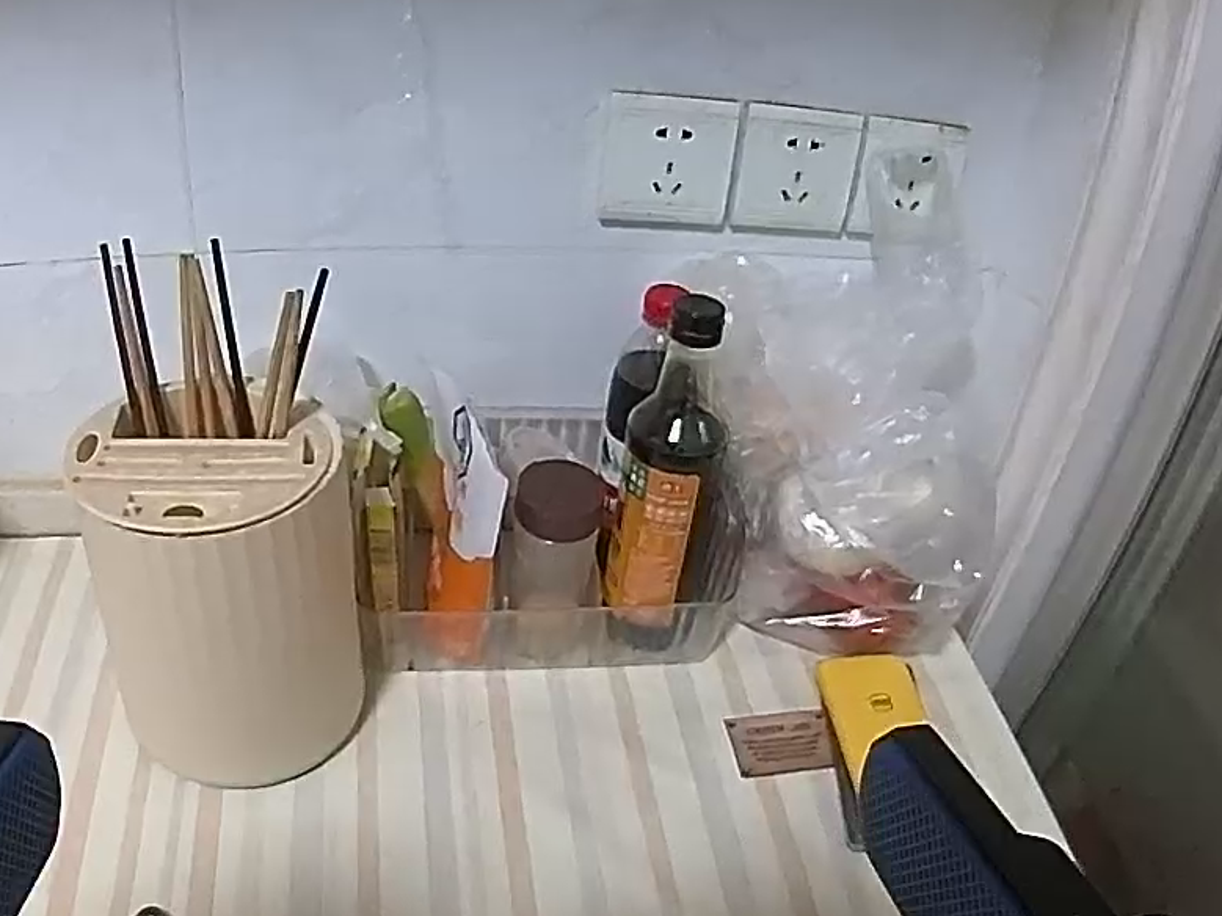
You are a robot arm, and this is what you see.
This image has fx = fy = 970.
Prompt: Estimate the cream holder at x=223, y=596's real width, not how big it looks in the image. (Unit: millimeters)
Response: Roughly 141mm

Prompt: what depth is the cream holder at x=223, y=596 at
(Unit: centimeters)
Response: Roughly 45.4cm

